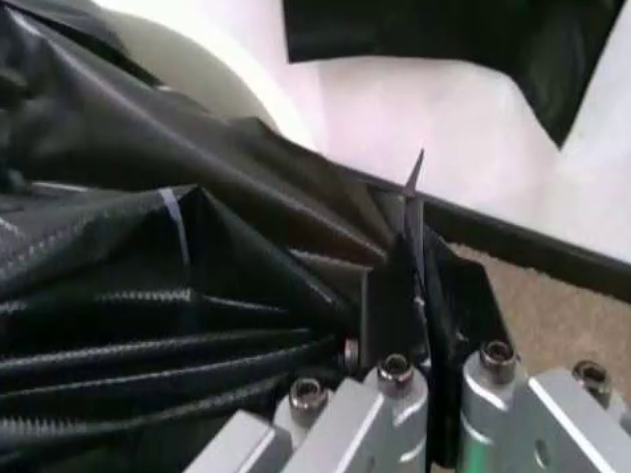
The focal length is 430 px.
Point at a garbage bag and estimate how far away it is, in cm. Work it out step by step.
Position in the image: (525, 1)
Edges: (286, 37), (606, 37)
Span in the image = 606 − 286 = 320 px
Physical span ≈ 27.1 cm
Distance = focal length × physical span ÷ span in the image = 430 × 27.1 ÷ 320 = 36.4 cm
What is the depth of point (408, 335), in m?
0.096
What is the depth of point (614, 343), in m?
0.533
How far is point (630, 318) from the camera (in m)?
0.550
